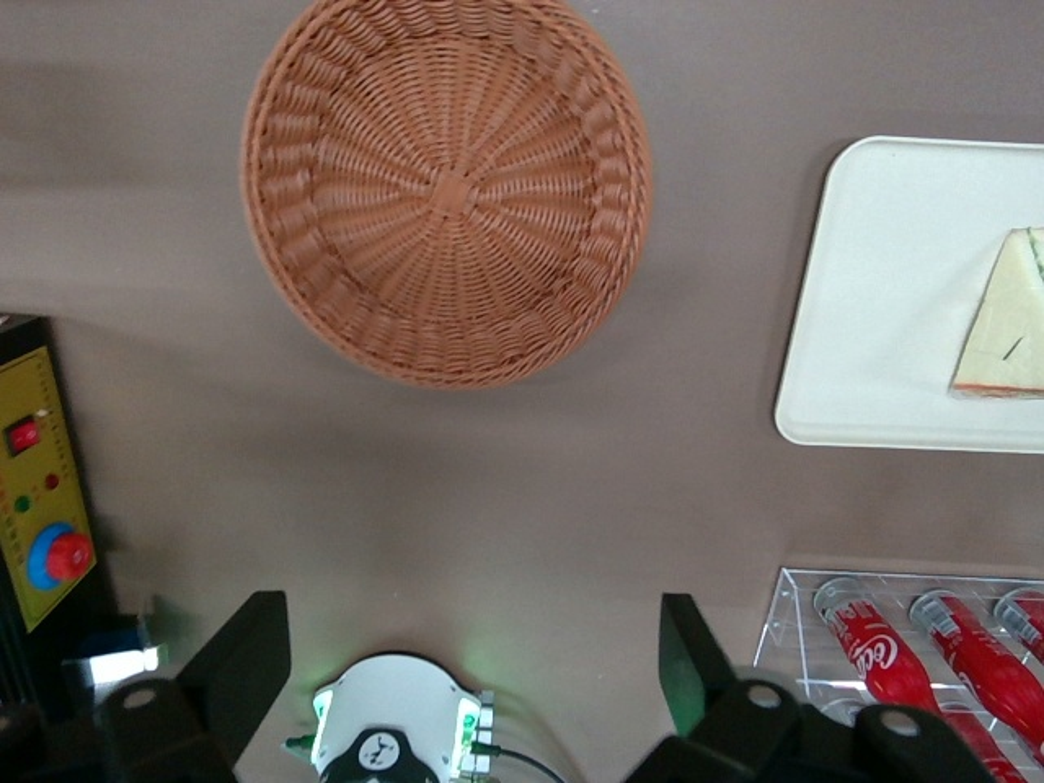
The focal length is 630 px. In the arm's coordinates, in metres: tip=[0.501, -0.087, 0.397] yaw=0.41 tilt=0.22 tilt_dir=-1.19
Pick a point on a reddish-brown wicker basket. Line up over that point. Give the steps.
Reddish-brown wicker basket: at (446, 188)
Spot straight below the gripper: (510, 288)
Offset right in the image ≈ -0.049 m
Offset up in the image ≈ 0.079 m
Image right, in the arm's axes = (cos(yaw), sin(yaw)) = (cos(0.41), sin(0.41)) = (0.917, 0.399)
Image up, in the arm's axes = (-sin(yaw), cos(yaw)) = (-0.399, 0.917)
Move = offset right · image right + offset up · image up = -0.049 · (0.917, 0.399) + 0.079 · (-0.399, 0.917) = (-0.076, 0.053) m
Target = tip + move = (0.501, -0.087) + (-0.076, 0.053) = (0.425, -0.034) m
Distance to move = √((-0.076)² + 0.053²) = 0.093 m
Lined up already (within 0.02 m)? 0.093 ≥ 0.02, so no
